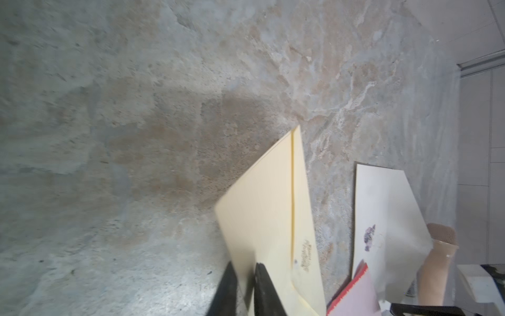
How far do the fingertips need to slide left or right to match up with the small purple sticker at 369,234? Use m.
0.196 metres to the right
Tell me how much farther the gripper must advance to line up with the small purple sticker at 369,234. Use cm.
13.7 centimetres
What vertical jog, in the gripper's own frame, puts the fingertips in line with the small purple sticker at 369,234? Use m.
0.119 metres down
